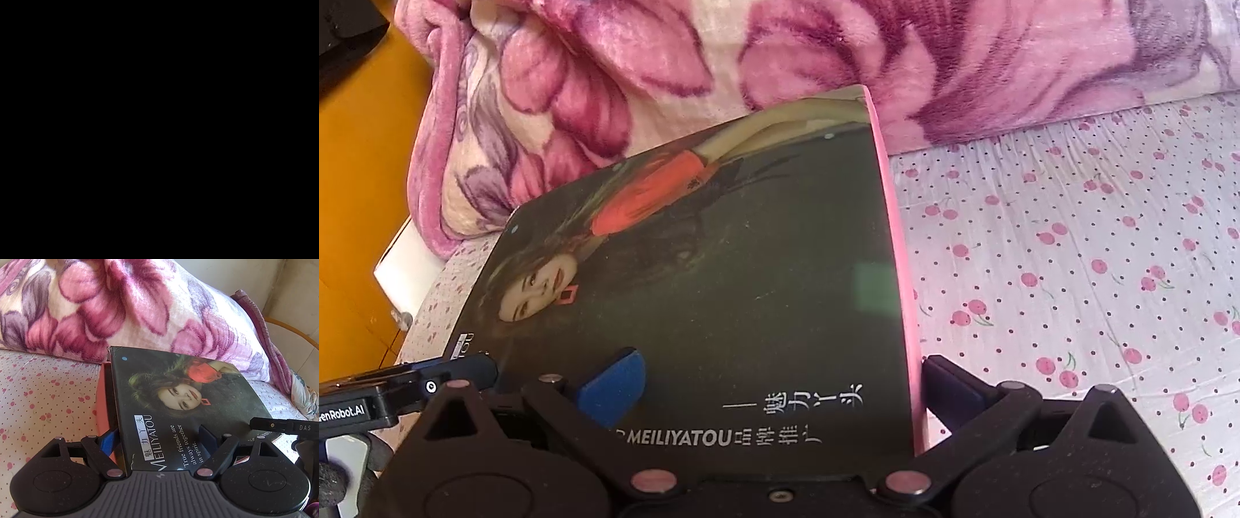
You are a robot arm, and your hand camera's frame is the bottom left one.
Q: Tell me the distance from the camera to the dark box at (182, 397). Give it in mm.
A: 170 millimeters.
Q: Tell me the distance from the camera to the surface at (117, 382). Give it in mm.
A: 158 millimeters.
Q: Tell me the distance from the camera to the surface at (89, 274). Give it in mm.
A: 274 millimeters.
Q: Tell me the distance from the camera to the surface at (229, 457). Give it in mm.
A: 71 millimeters.
Q: Tell me the distance from the camera to the surface at (189, 367). Give it in mm.
A: 216 millimeters.
Q: Tell me the distance from the camera to the surface at (202, 361). Give it in mm.
A: 239 millimeters.
Q: I'm trying to tell which is farther from the camera, the surface at (220, 384) or the surface at (250, 426).
A: The surface at (220, 384).
